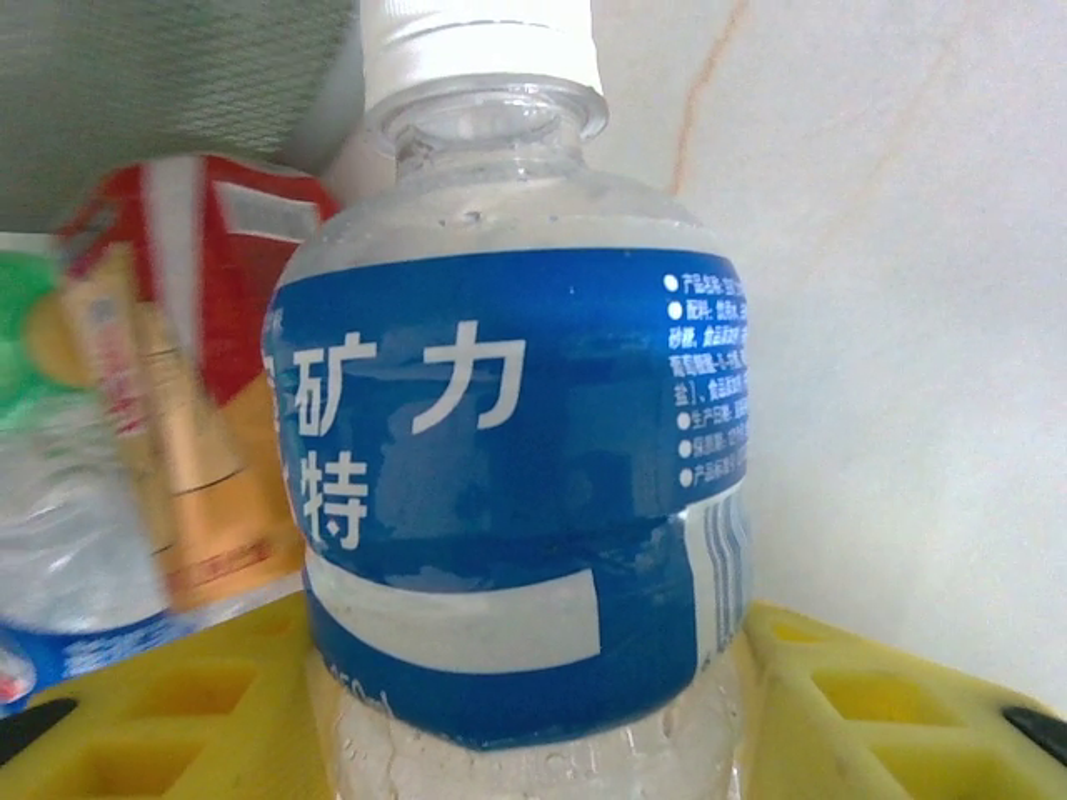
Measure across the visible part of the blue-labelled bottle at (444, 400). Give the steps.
Physical size ≈ 5.2 cm
Edge pixels: (275, 400), (747, 400)
Apparent size = 747 − 275 = 472 px
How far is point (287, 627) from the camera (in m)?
0.08
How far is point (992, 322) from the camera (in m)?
0.11
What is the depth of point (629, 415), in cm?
6.1
